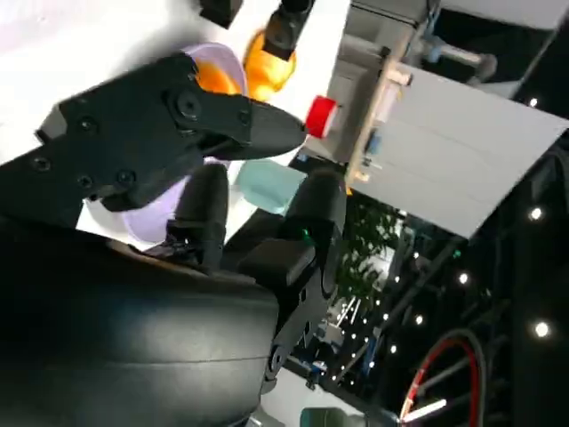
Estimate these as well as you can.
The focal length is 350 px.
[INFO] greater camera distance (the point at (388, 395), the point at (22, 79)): The point at (388, 395)
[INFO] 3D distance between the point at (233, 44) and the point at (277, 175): 22 cm
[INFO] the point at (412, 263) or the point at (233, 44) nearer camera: The point at (233, 44)
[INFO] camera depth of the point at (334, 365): 513 cm
